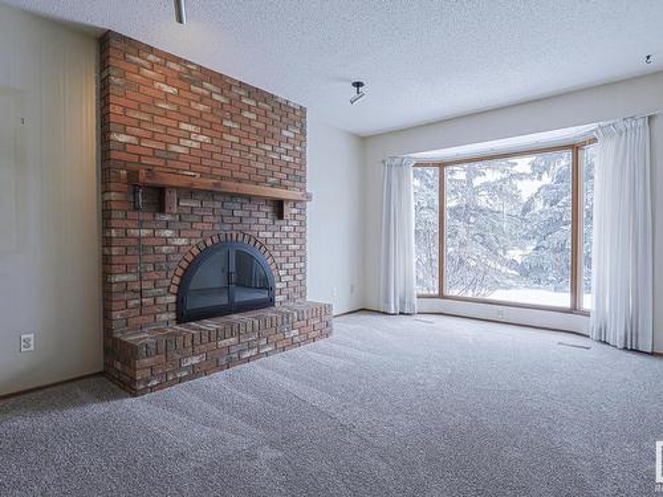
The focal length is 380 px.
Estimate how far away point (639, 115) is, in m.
3.436
